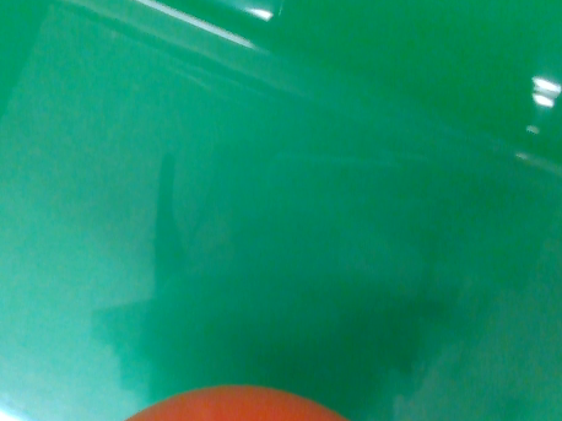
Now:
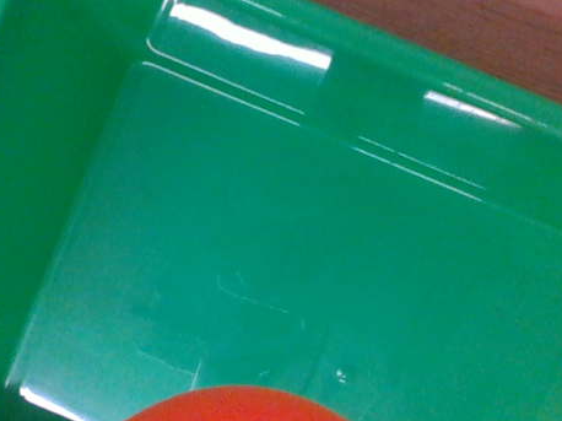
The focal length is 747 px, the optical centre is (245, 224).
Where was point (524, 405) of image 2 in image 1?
out of view
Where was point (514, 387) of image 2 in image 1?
out of view
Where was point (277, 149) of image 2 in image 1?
[279, 130]
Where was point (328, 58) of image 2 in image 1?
out of view
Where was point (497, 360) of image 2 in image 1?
out of view
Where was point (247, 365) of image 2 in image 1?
out of view
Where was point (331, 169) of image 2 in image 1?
[397, 176]
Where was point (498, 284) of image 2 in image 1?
out of view
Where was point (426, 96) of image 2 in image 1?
out of view
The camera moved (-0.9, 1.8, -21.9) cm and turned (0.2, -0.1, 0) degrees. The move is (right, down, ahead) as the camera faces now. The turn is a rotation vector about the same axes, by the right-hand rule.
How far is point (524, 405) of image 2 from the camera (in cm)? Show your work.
Match in image 1: out of view, so can't triangulate
Depth ≈ 40.7 cm
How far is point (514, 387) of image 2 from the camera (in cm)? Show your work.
Match in image 1: out of view, so can't triangulate
Depth ≈ 40.6 cm
